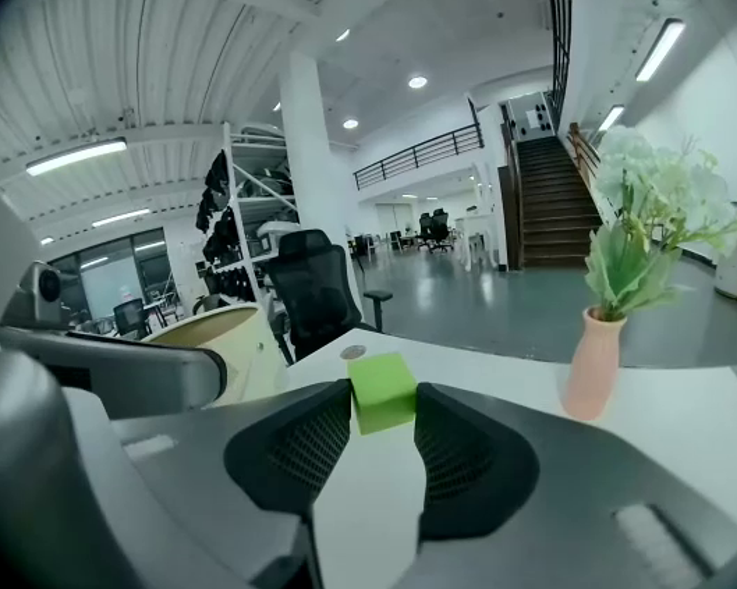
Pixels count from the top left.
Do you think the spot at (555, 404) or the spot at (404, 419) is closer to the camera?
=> the spot at (404, 419)
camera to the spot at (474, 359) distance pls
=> 32.9 centimetres
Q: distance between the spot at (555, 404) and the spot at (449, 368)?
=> 16.9 centimetres
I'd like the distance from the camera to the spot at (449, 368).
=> 33.0 centimetres
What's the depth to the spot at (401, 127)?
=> 554.3 centimetres
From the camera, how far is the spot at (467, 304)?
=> 180.9 centimetres
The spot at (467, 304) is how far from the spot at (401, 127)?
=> 661.2 centimetres
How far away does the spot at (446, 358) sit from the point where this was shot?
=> 35.6 centimetres
